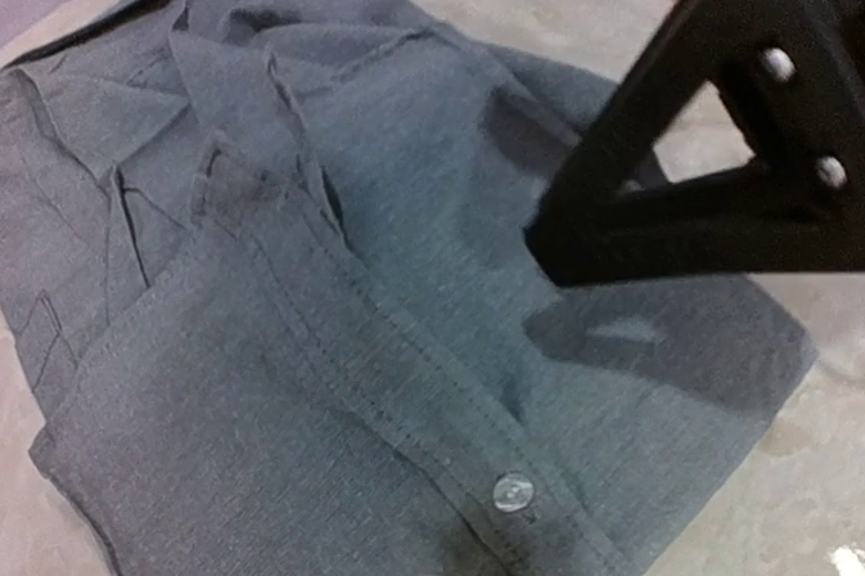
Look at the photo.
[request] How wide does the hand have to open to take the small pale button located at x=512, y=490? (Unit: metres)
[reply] ~0.012 metres
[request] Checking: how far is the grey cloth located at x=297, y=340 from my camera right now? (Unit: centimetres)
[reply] ~16.6 centimetres
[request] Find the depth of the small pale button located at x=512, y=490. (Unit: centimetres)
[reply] ~15.0 centimetres
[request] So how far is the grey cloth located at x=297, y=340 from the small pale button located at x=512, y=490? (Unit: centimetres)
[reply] ~8.5 centimetres
